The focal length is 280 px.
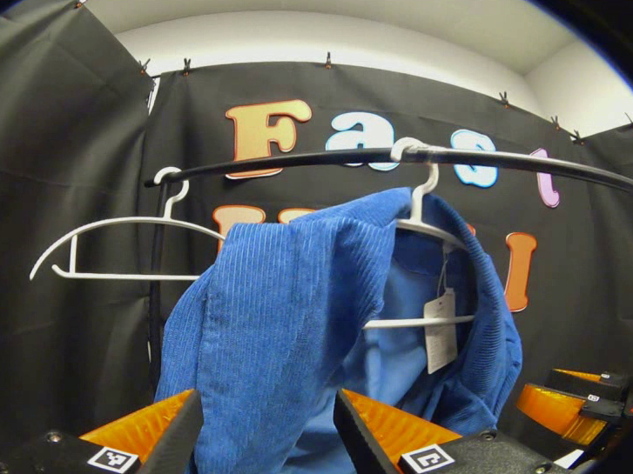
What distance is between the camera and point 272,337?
0.158 m

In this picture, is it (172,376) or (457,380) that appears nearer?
(172,376)

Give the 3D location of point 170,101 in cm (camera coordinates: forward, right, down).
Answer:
(80.5, -49.8, -58.1)

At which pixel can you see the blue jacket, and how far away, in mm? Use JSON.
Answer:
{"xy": [273, 328], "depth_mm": 159}

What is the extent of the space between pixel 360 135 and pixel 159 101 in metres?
0.728

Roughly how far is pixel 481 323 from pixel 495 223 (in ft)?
2.341

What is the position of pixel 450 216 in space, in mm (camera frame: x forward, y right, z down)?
(239, 125, -24)

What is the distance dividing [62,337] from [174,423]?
64.0cm

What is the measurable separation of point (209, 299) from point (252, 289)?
2.7cm

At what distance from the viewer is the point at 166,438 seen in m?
0.067

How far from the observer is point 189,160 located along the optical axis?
779mm

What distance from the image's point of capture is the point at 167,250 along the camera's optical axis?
2.389 feet

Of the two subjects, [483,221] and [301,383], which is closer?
[301,383]

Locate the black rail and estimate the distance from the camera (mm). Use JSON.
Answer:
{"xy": [500, 161], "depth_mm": 214}

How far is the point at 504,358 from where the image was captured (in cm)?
20.5

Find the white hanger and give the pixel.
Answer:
[426,228]

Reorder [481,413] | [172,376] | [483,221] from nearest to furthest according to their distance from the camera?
[172,376] < [481,413] < [483,221]

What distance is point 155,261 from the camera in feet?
1.135

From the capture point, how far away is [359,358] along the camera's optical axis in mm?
239

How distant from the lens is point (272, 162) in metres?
0.299
